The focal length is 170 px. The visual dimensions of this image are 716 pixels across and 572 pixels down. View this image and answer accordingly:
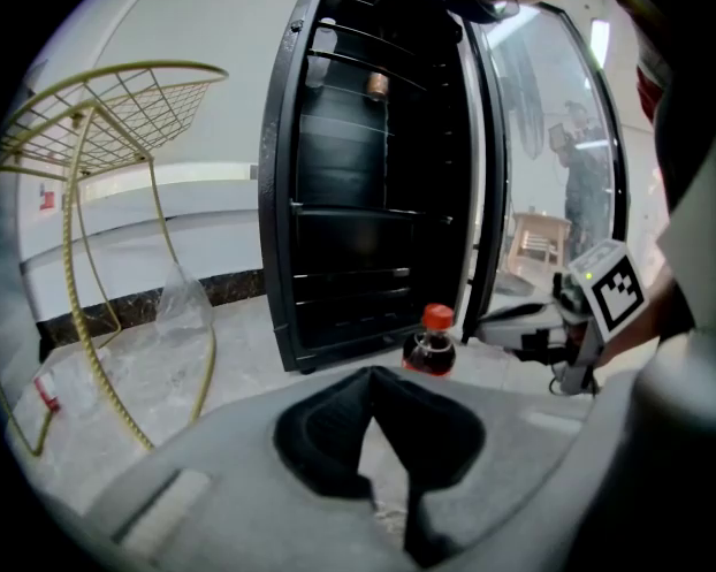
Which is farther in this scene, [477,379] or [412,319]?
[412,319]

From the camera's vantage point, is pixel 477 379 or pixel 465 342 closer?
pixel 477 379

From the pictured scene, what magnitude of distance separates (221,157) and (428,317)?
929 millimetres

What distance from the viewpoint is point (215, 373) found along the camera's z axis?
0.823 ft

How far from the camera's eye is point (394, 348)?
334 mm

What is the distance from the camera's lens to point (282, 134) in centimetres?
14.7

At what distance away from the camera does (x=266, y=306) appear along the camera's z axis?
0.511 meters

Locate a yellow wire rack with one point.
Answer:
[106,115]

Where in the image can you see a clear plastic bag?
(180, 325)

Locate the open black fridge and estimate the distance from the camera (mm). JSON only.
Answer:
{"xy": [368, 184], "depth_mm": 504}

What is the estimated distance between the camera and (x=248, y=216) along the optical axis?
0.493 meters

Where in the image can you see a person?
(583,175)

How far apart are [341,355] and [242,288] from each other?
1.546 feet

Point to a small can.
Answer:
(379, 84)

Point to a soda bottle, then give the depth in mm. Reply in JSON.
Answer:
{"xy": [429, 342], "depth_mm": 161}

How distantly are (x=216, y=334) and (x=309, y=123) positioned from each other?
0.621m

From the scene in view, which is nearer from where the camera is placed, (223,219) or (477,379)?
(477,379)

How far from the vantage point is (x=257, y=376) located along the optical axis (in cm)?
26.3

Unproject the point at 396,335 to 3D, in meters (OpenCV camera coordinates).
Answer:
(0.069, 0.090, 0.302)

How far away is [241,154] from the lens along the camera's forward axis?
1.834ft

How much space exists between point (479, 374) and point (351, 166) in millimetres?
616

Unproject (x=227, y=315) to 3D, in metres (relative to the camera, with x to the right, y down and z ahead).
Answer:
(-0.387, 0.090, 0.446)

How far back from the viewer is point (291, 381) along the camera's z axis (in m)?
0.262
